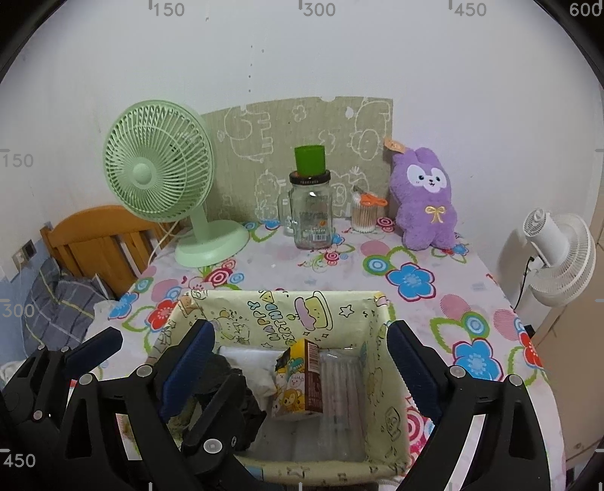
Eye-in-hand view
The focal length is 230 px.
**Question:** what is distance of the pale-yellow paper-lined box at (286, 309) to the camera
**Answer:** The pale-yellow paper-lined box at (286, 309) is at a depth of 0.212 m.

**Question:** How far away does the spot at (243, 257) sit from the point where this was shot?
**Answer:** The spot at (243, 257) sits 0.443 m from the camera.

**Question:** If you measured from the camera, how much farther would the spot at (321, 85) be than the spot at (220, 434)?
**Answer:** The spot at (321, 85) is farther from the camera than the spot at (220, 434) by 0.312 m.

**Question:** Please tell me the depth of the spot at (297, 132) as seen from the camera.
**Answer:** The depth of the spot at (297, 132) is 0.448 m.

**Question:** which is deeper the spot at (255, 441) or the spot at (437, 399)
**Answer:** Checking the spot at (255, 441) against the spot at (437, 399), the farther from the camera turns out to be the spot at (255, 441).

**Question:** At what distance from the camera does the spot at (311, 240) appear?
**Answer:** In camera coordinates, the spot at (311, 240) has a depth of 0.423 m.

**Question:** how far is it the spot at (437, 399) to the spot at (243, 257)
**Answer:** Straight-line distance, the spot at (437, 399) to the spot at (243, 257): 0.418 m.

